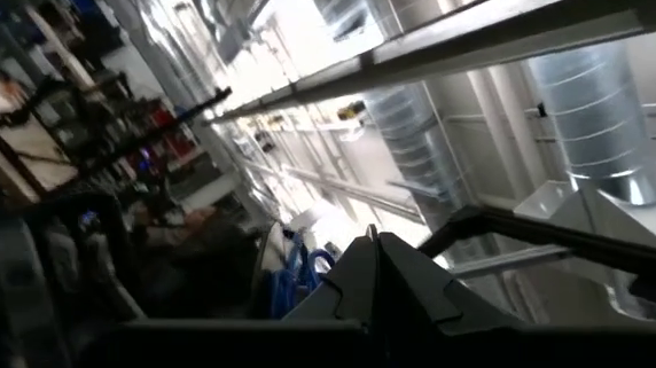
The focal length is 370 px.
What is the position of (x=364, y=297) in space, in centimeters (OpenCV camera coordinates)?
(0.7, 2.1, 6.7)

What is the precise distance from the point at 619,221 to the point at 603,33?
35.70 inches

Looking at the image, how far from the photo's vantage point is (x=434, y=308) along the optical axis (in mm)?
62

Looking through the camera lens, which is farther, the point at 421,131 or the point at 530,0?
the point at 421,131

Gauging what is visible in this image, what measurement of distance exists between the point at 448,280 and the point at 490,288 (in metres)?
3.33

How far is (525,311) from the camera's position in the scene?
8.023 feet

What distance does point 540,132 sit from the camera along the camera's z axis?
2110mm

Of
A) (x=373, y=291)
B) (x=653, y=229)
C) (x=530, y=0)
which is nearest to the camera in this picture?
(x=373, y=291)

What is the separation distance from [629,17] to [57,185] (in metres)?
2.40

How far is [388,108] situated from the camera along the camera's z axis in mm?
2623

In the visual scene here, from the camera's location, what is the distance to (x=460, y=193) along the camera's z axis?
2808mm

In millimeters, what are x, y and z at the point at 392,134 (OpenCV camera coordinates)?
(479, -364, 2739)

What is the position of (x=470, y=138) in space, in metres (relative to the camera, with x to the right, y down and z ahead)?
(1.027, -0.330, 2.644)

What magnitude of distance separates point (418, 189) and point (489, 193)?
53.3cm

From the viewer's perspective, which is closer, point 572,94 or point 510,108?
point 572,94

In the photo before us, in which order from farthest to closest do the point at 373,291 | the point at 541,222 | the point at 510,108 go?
the point at 510,108
the point at 541,222
the point at 373,291

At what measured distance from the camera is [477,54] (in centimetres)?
121.7

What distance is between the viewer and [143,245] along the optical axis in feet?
7.17

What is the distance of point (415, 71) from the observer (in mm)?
1560

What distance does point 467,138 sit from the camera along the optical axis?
267.9cm

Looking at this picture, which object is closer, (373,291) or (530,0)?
(373,291)

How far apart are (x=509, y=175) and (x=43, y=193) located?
101.53 inches

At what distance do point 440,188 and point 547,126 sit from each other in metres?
0.89
